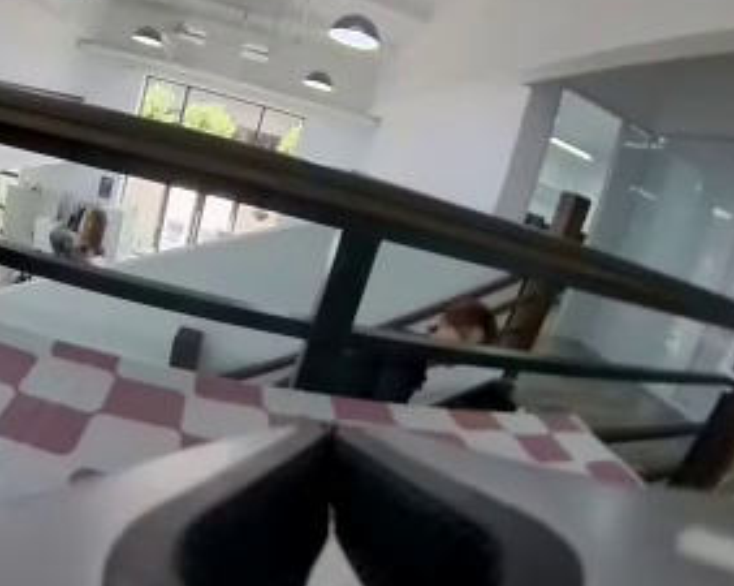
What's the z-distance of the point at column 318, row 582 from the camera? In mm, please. 275
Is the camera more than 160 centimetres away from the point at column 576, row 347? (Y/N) Y.
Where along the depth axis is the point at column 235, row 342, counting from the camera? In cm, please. 192.3
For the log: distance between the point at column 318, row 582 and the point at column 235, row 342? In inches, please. 69.4
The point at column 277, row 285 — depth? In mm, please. 1923
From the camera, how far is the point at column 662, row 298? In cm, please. 74.1
